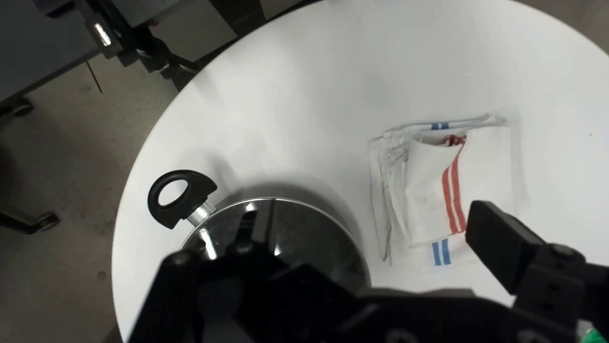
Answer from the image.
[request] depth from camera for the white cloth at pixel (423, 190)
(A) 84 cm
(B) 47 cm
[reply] B
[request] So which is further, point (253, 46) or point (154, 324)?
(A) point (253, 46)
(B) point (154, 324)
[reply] A
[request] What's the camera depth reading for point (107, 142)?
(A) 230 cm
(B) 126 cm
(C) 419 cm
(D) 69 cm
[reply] B
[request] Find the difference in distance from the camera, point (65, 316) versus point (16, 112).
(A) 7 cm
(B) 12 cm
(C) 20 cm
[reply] C
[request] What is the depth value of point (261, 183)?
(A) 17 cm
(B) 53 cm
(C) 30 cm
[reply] B
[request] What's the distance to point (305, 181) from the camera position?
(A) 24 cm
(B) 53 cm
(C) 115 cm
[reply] B
